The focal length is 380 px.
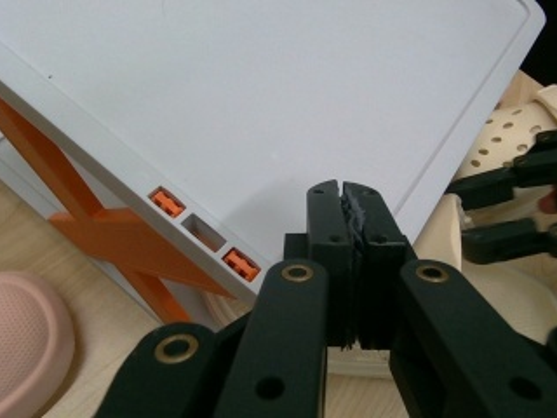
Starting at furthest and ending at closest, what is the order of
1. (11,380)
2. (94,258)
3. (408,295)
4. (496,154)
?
(496,154)
(94,258)
(11,380)
(408,295)

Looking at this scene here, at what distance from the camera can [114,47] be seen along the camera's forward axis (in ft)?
0.428

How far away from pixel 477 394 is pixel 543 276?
1.185 feet

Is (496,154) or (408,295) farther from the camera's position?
(496,154)

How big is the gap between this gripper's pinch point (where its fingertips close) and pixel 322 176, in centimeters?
1.8

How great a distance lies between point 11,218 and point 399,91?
263 millimetres

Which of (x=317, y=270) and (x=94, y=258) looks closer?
(x=317, y=270)

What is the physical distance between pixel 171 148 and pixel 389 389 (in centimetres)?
22.9

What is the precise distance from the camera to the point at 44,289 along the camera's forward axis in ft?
0.745

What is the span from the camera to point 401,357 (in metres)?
0.074

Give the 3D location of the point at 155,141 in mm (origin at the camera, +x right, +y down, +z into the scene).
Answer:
(-37, -20, 116)

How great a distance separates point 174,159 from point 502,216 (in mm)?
286

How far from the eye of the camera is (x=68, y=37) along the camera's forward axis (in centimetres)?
12.8

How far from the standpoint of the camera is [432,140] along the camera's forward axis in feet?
0.463

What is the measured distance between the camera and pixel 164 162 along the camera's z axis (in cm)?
11.4

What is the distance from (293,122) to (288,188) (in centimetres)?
2.7

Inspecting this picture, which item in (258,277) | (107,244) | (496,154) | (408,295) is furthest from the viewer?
(496,154)

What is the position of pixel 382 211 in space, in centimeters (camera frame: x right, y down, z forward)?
(2.4, 0.1, 8.7)

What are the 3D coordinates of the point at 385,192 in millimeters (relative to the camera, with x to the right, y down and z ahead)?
(36, -6, 125)

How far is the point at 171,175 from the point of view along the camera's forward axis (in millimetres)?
112

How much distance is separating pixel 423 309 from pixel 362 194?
0.039 meters

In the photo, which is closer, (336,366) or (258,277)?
(258,277)

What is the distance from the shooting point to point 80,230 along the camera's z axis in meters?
0.199

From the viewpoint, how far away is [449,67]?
0.542 feet

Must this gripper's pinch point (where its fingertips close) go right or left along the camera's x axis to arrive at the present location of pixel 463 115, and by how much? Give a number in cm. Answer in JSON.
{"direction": "right", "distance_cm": 5.8}

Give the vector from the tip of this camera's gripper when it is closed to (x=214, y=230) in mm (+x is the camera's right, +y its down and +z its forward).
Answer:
(-34, 4, -7)

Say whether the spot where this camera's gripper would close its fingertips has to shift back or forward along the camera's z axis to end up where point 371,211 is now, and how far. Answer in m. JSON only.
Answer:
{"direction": "back", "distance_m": 0.024}
